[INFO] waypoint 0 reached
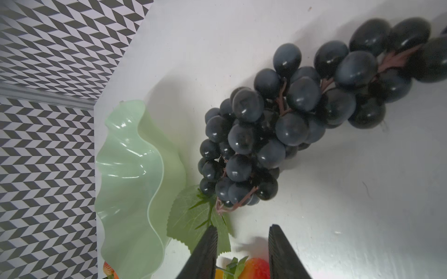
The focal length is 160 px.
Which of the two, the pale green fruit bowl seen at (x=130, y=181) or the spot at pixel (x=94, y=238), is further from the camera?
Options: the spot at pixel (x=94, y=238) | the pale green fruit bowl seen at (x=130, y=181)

the spot at pixel (x=94, y=238)

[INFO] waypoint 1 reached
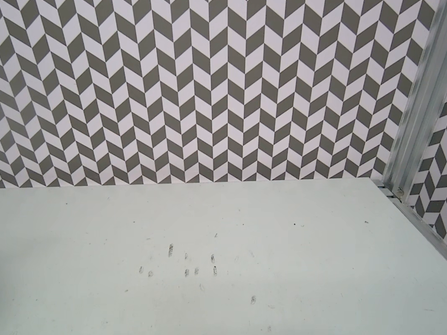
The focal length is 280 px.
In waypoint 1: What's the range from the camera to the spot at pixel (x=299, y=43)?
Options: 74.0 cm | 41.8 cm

41.8 cm

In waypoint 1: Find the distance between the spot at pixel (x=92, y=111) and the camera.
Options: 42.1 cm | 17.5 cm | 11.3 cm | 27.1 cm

42.1 cm

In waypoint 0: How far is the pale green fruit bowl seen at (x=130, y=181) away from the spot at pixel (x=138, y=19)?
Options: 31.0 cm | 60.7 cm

31.0 cm

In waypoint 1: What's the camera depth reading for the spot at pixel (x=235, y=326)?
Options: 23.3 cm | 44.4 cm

23.3 cm

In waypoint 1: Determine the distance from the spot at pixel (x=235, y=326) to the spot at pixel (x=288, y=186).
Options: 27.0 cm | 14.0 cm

27.0 cm

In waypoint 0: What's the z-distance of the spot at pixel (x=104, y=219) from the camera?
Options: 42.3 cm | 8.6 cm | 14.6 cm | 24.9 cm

24.9 cm

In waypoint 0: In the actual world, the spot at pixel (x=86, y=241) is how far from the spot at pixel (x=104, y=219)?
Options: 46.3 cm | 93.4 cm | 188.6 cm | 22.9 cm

46.3 cm

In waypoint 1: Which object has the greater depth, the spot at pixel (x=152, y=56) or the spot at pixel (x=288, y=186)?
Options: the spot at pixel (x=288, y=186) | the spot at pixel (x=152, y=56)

the spot at pixel (x=288, y=186)

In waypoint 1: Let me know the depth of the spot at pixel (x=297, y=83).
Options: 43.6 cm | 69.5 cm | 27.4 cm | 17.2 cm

43.6 cm

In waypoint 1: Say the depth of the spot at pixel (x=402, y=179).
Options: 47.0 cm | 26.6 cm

47.0 cm

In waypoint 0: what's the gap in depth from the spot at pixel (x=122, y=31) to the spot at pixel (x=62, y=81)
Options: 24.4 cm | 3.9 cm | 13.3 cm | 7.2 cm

13.3 cm

